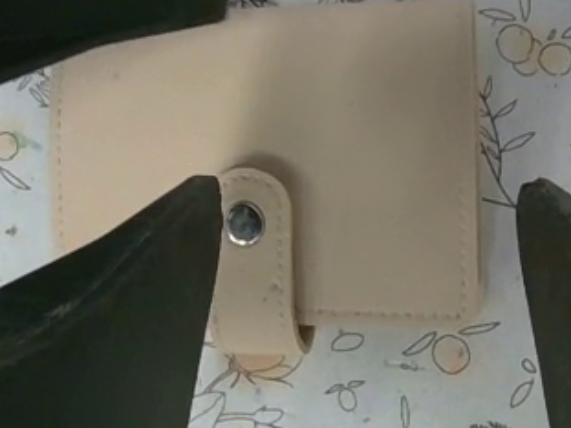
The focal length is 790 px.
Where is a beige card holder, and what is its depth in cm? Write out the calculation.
Pixel: (308, 101)
Edges: (259, 10), (275, 352)
Apparent size = √((275 - 259)² + (352 - 10)²) = 342 px
Actual size ≈ 8.2 cm
Depth = focal length · actual size / apparent size = 790 · 8.2 / 342 = 18.9 cm
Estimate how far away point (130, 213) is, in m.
0.204
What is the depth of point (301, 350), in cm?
18.5
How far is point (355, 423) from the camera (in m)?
0.195
